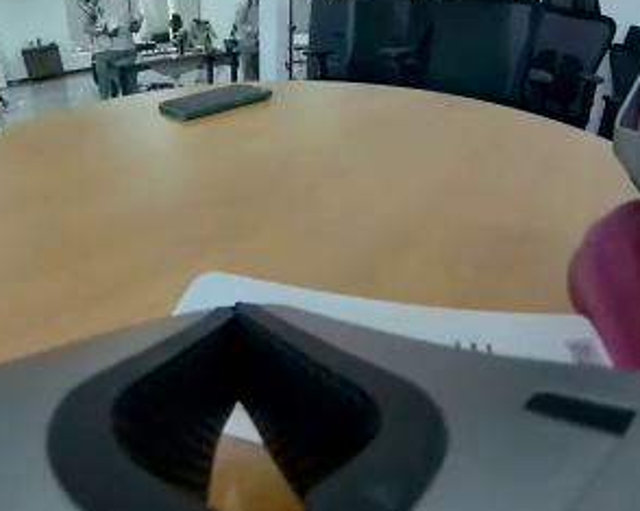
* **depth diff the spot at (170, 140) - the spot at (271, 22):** -6.3 feet.
